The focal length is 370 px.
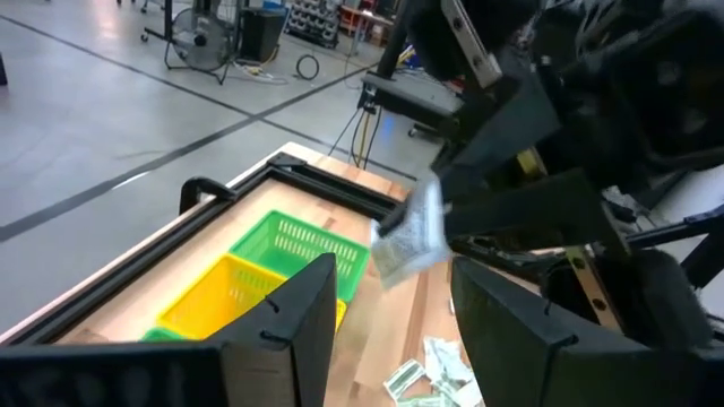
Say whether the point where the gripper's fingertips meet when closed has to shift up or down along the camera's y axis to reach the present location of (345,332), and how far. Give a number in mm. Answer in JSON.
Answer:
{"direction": "down", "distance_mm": 134}

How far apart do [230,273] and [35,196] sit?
1.828 m

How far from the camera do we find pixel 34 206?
1.596 m

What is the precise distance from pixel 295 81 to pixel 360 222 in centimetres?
386.7

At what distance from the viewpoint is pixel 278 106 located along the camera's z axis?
3395mm

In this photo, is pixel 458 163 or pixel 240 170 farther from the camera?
pixel 240 170

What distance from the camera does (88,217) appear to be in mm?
1623

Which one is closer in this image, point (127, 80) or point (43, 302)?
point (43, 302)

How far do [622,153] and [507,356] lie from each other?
114 mm

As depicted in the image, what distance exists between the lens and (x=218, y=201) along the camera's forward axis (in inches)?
22.13

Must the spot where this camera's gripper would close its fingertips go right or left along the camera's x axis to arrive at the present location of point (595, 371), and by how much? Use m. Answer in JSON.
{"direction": "right", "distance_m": 0.022}

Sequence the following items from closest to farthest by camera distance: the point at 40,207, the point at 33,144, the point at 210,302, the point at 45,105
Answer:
1. the point at 210,302
2. the point at 40,207
3. the point at 33,144
4. the point at 45,105

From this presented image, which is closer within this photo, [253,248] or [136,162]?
[253,248]

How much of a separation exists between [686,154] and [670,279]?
0.159 ft

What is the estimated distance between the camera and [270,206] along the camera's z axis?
61.3cm

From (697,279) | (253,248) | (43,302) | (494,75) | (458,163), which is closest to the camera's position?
(458,163)

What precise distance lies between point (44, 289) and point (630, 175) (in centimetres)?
171.5

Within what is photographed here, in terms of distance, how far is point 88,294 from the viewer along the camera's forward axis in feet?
1.216

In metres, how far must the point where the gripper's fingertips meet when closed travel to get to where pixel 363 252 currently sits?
0.392

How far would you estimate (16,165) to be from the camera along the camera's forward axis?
69.87 inches

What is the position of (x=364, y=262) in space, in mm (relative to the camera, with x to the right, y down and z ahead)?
(-1, 72, 475)

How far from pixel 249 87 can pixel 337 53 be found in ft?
6.651

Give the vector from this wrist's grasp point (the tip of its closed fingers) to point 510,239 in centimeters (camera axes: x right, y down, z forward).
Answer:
(5.8, -0.4, 6.1)

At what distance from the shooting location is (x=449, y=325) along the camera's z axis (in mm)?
505

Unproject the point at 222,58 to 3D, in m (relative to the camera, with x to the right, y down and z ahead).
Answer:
(-1.374, -1.431, 3.499)

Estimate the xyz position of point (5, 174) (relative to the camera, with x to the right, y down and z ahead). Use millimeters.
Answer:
(-1690, -152, 1703)

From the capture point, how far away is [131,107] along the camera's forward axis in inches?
101.93
